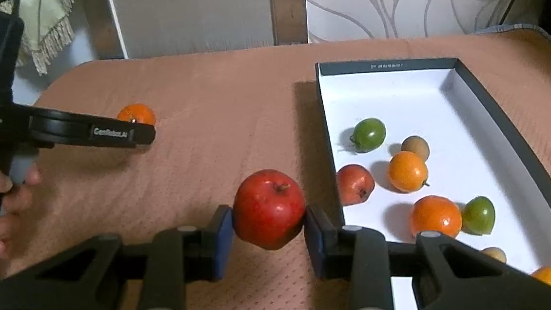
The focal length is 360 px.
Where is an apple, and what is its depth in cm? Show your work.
Pixel: (353, 179)
Edge pixels: (353, 164), (359, 203)
Apparent size = √((359 − 353)² + (203 − 164)²) = 39 px
Actual size ≈ 3.1 cm
Depth = focal length × actual size ÷ apparent size = 360 × 3.1 ÷ 39 = 28.6 cm
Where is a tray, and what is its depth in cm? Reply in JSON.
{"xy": [435, 100], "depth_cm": 38.3}
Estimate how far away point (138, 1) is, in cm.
57.4
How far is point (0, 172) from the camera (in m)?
0.181
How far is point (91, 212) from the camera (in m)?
0.295
